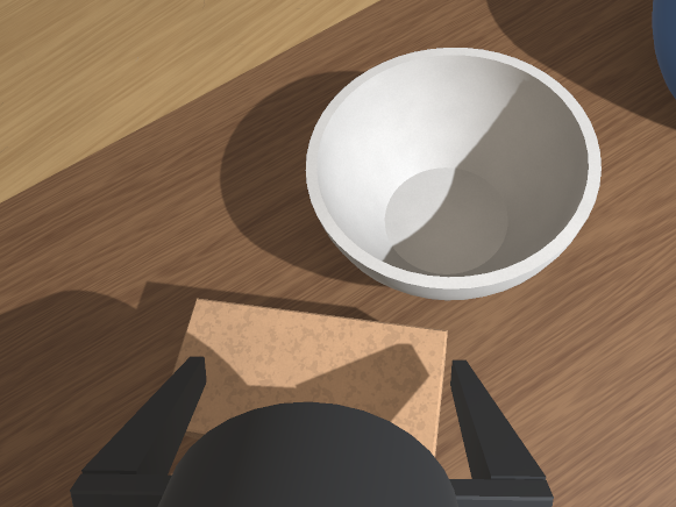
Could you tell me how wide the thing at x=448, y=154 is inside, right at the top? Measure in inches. 4.2
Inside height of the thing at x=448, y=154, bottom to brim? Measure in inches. 2.1
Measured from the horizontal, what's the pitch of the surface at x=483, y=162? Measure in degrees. 50
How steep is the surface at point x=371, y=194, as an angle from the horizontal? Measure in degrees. 53
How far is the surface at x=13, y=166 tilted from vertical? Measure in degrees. 90
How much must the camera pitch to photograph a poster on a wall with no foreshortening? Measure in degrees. 63
